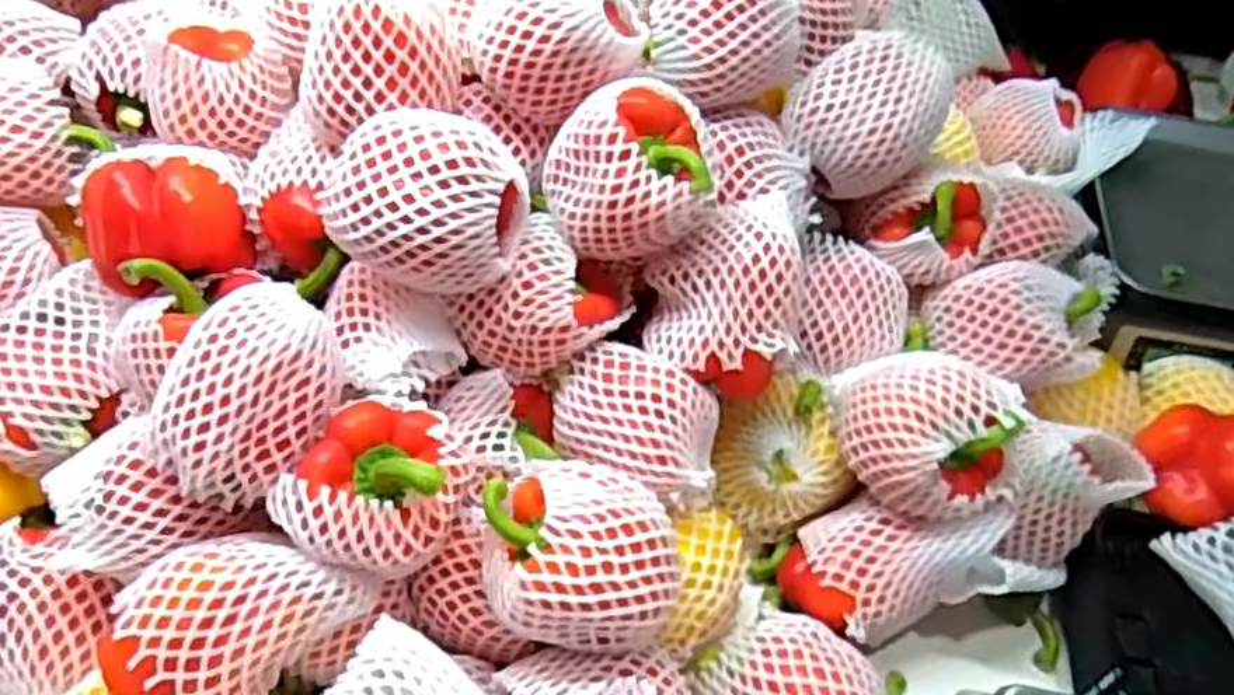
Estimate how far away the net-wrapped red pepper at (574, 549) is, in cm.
48.4
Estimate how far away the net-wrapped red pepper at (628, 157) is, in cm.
52.7
